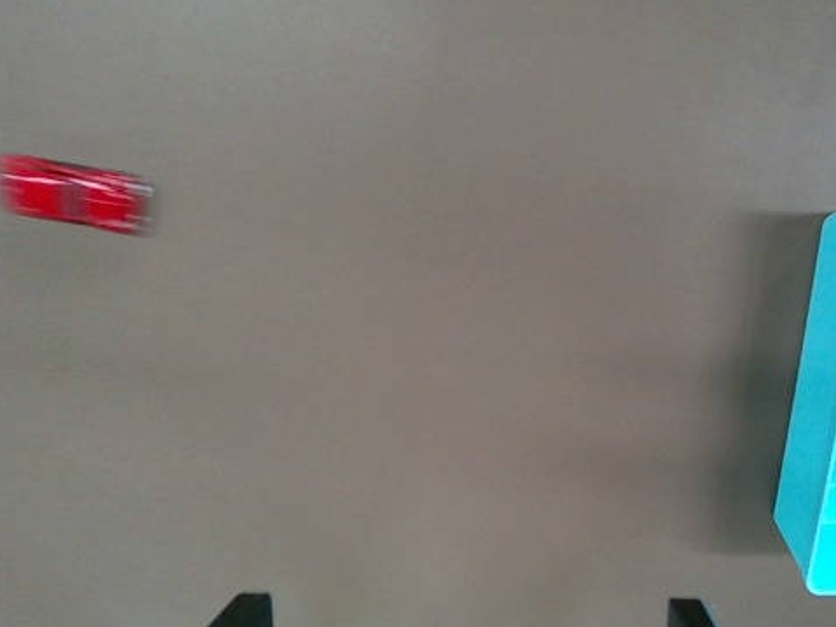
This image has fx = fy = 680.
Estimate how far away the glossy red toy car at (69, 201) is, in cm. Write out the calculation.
True span: about 4.6 cm
Opposite edges: (66, 221), (76, 166)
Span in pixels = sqrt((76 - 66)^2 + (221 - 166)^2) = 56 px
Distance from the camera = focal length * true span / span in pixels = 680 * 4.6 / 56 = 55.9 cm
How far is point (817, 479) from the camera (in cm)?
55.8
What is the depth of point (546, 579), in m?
0.679
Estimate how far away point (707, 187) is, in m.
0.564
